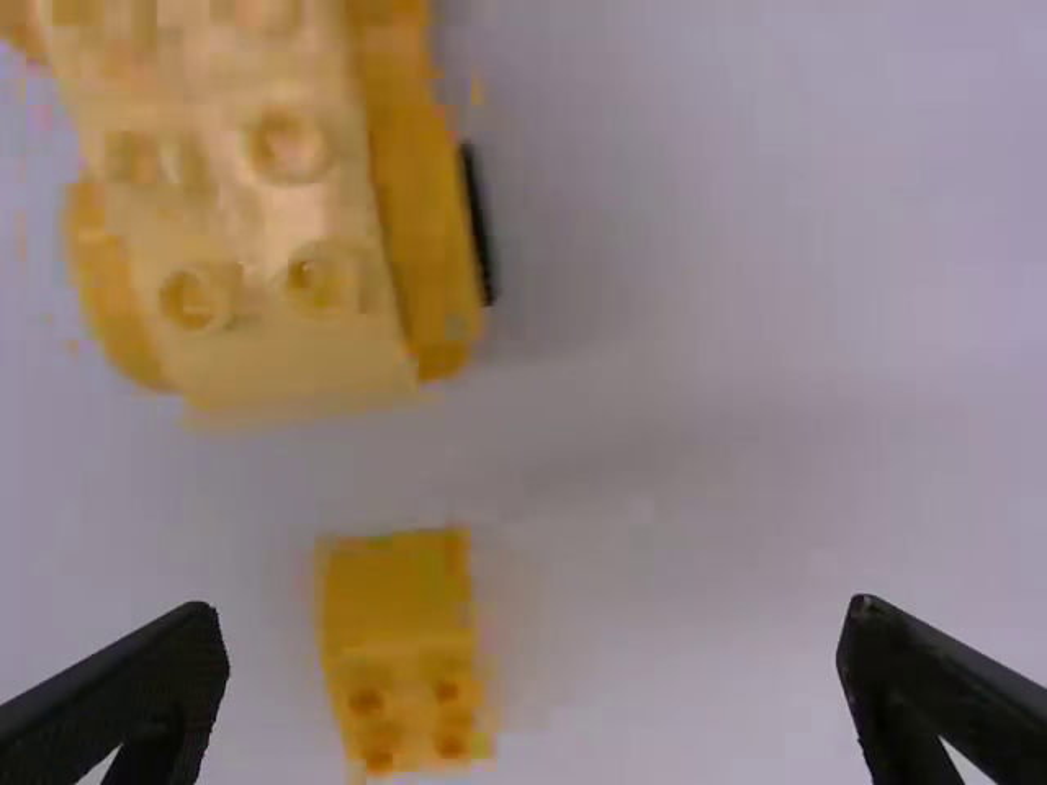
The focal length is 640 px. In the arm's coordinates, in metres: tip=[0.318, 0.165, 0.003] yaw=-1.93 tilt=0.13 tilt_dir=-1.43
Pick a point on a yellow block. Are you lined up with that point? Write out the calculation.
Yellow block: pixel (398, 654)
Going straight down, the gripper lands at: (508, 498)
Error right in the image ≈ -0.022 m
Error up in the image ≈ -0.018 m
Image right, in the arm's axes = (cos(yaw), sin(yaw)) = (cos(-1.93), sin(-1.93)) = (-0.352, -0.936)
Image up, in the arm's axes = (-sin(yaw), cos(yaw)) = (0.936, -0.352)
Move = error right × image right + error up × image up = -0.022 × (-0.352, -0.936) + (-0.018) × (0.936, -0.352) = (-0.009, 0.027) m
Target = tip + move = (0.318, 0.165) + (-0.009, 0.027) = (0.309, 0.192) m
Length of the move = √((-0.009)² + 0.027²) = 0.028 m
Lined up (within 0.02 m)? 0.028 ≥ 0.02, so no
